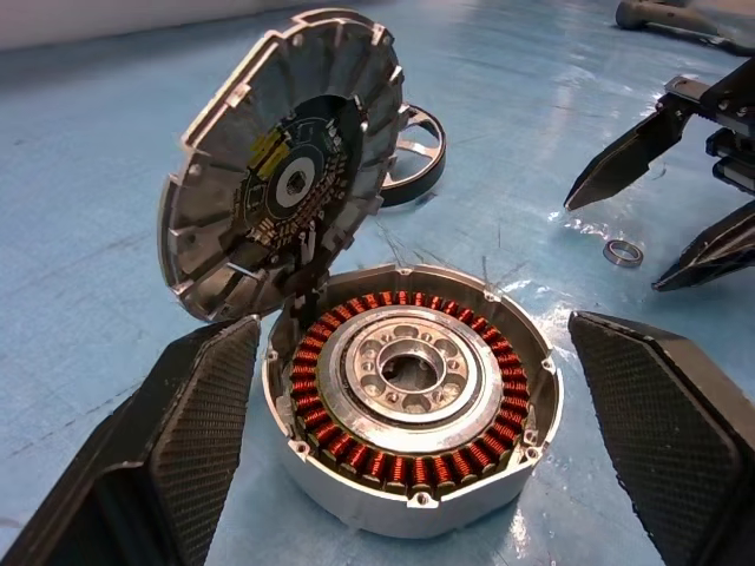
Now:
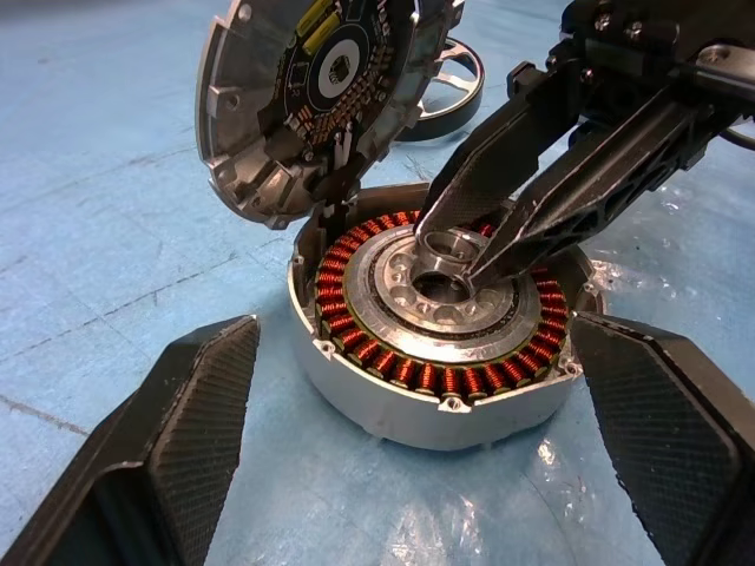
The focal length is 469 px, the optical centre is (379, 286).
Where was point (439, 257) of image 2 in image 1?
[407, 340]
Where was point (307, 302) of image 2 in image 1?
[283, 392]
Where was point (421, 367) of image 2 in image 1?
[392, 459]
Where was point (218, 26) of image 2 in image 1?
[172, 183]
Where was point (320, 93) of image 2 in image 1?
[279, 205]
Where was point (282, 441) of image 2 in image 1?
[262, 536]
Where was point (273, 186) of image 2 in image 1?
[241, 293]
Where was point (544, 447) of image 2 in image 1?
[515, 522]
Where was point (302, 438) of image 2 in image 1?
[282, 530]
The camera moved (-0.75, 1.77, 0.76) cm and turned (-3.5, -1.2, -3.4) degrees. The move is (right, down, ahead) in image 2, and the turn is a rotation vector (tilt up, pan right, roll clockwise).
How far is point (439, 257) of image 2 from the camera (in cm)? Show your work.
Same point in image 1: (407, 340)
Lens distortion: small
With the camera's turn undone = (407, 340) rotated by (3.5, 1.2, 3.4) degrees = (414, 313)
Disparity in y = 313 - 257 = 56 px
Pixels from centre = 313 - 286 = 27 px
Depth = (focal length * move down - pixels from centre * move ahead) / disparity = (469 * 1.77 - 27 * 0.76) / 56 = (830.13 - 20.52) / 56 = 809.61 / 56 = 14.5 cm
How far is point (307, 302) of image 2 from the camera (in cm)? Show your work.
Same point in image 1: (283, 392)
Lens distortion: small
With the camera's turn undone = (283, 392) rotated by (3.5, 1.2, 3.4) degrees = (289, 356)
Disparity in y = 356 - 302 = 54 px
Pixels from centre = 356 - 286 = 70 px
Depth = (focal length * move down - pixels from centre * move ahead) / disparity = (469 * 1.77 - 70 * 0.76) / 54 = (830.13 - 53.2) / 54 = 776.93 / 54 = 14.4 cm
